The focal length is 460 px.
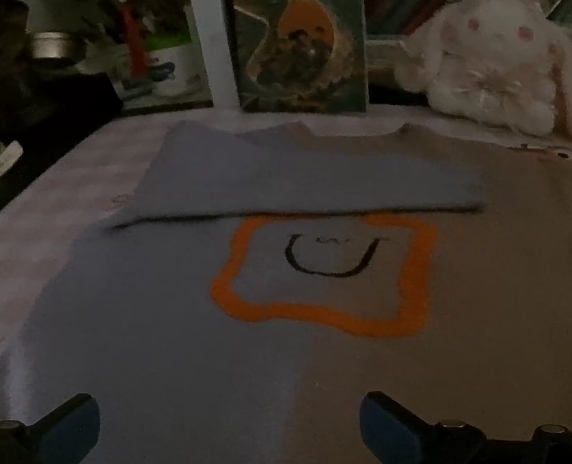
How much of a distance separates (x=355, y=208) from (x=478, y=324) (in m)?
0.137

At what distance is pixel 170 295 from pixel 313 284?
0.090 m

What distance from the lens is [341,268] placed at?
0.286 m

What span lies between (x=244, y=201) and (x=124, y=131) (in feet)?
1.048

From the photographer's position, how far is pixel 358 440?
0.606 feet

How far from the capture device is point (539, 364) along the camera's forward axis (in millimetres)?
209

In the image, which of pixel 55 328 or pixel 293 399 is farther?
pixel 55 328

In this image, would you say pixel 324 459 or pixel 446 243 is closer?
pixel 324 459

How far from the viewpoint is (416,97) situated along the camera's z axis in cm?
55.6

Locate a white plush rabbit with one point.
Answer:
[500, 61]

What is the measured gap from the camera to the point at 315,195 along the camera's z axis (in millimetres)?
364

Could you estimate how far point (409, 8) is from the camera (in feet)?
1.882

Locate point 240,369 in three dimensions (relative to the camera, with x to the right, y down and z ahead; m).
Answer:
(-0.022, 0.069, 0.223)

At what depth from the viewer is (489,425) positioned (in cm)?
18.3

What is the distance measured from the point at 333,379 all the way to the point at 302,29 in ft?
1.441

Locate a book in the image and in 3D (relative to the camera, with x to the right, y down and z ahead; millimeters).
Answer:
(301,24), at (23, -251, 517)

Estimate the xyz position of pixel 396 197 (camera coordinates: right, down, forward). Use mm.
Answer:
(86, -28, 350)

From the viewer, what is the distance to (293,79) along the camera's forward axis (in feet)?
1.795

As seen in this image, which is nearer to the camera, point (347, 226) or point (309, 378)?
point (309, 378)
